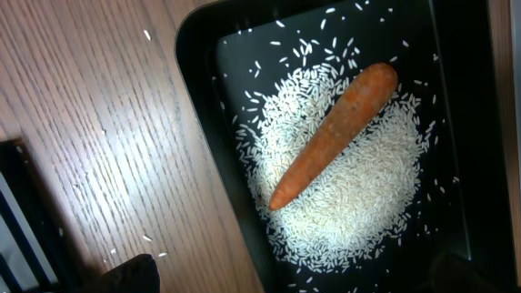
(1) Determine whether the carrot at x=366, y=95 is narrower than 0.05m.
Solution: yes
